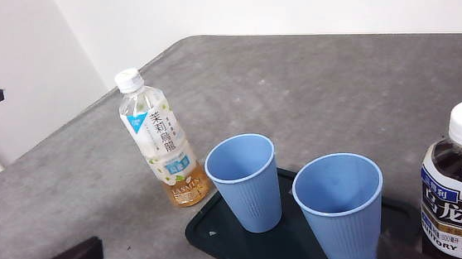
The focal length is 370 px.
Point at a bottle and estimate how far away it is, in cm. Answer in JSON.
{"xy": [145, 111], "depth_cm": 45.3}
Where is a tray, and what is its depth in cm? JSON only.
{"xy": [285, 258], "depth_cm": 43.3}
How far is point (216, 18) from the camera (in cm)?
98.3
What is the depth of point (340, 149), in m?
0.546
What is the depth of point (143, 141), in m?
0.472
